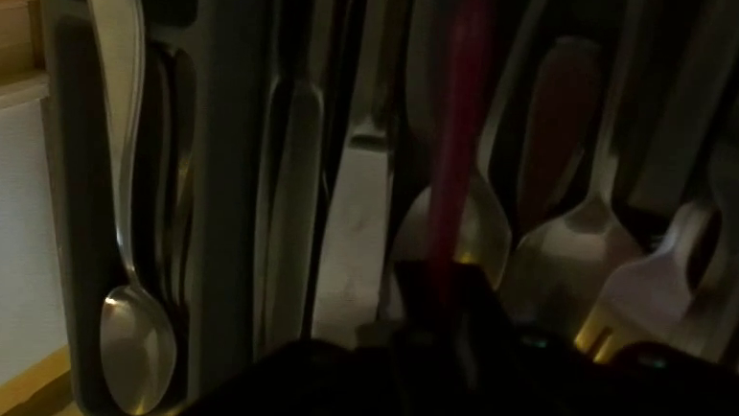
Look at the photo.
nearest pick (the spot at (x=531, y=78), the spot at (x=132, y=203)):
spot at (x=531, y=78)
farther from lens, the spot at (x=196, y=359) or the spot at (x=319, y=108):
spot at (x=196, y=359)
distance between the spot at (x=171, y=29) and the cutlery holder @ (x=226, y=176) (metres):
0.050
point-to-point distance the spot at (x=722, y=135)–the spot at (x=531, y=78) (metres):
0.055
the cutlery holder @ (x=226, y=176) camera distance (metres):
0.229
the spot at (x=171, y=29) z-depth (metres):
0.205
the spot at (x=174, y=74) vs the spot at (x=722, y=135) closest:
spot at (x=722, y=135)
